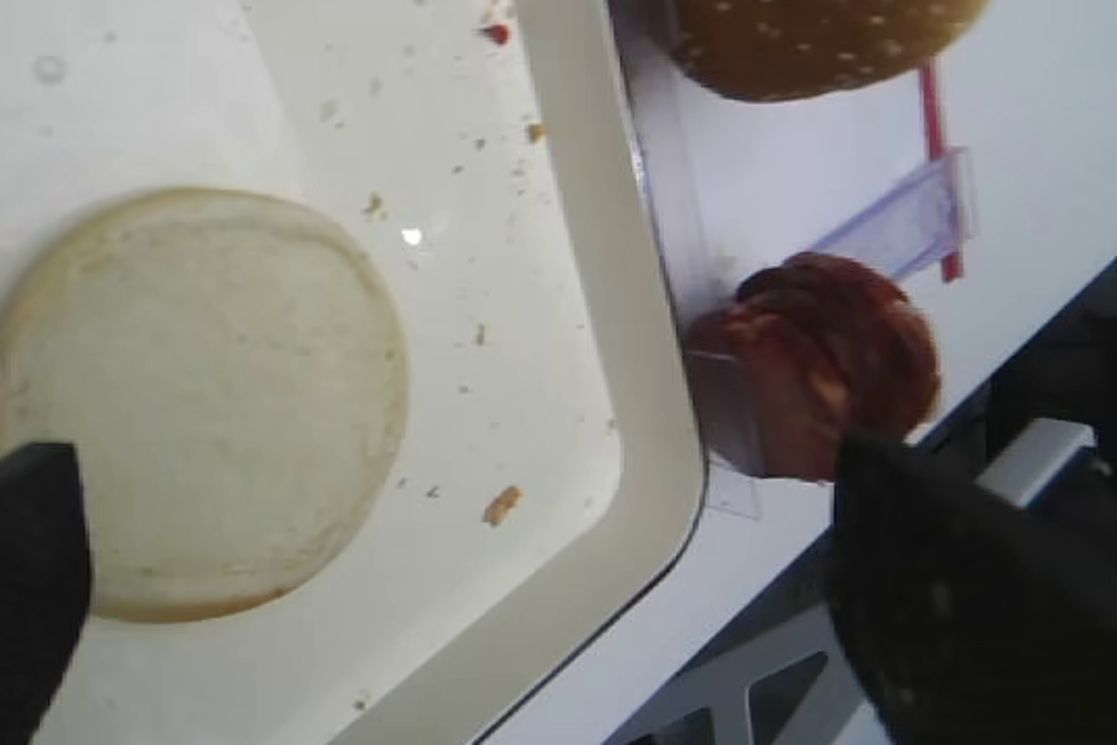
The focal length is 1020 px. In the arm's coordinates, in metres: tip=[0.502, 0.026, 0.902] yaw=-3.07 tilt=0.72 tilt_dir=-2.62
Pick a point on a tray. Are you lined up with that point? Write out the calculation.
Tray: pixel (57, 21)
Where the gripper would land if it went straight down: (107, 375)
Offset right in the image ≈ -0.009 m
Offset up in the image ≈ 0.071 m
Image right, in the arm's axes = (cos(yaw), sin(yaw)) = (cos(-3.07), sin(-3.07)) = (-0.997, -0.072)
Image up, in the arm's axes = (-sin(yaw), cos(yaw)) = (0.072, -0.997)
Move = offset right * image right + offset up * image up = -0.009 * (-0.997, -0.072) + 0.071 * (0.072, -0.997) = (0.014, -0.070) m
Goal = tip + move = (0.502, 0.026) + (0.014, -0.070) = (0.516, -0.044) m
Distance to move = sqrt(0.014^2 + (-0.070)^2) = 0.071 m
Lined up (within 0.02 m)? 0.071 >= 0.02, so no
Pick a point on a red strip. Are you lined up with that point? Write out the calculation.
Red strip: pixel (953, 269)
Where the gripper would land if it went straight down: (107, 375)
Offset right in the image ≈ 0.340 m
Offset up in the image ≈ 0.006 m
Image right, in the arm's axes = (cos(yaw), sin(yaw)) = (cos(-3.07), sin(-3.07)) = (-0.997, -0.072)
Image up, in the arm's axes = (-sin(yaw), cos(yaw)) = (0.072, -0.997)
Move = offset right * image right + offset up * image up = 0.340 * (-0.997, -0.072) + 0.006 * (0.072, -0.997) = (-0.339, -0.030) m
Goal = tip + move = (0.502, 0.026) + (-0.339, -0.030) = (0.163, -0.004) m
Distance to move = sqrt((-0.339)^2 + (-0.030)^2) = 0.340 m
Lined up (within 0.02 m)? 0.340 >= 0.02, so no
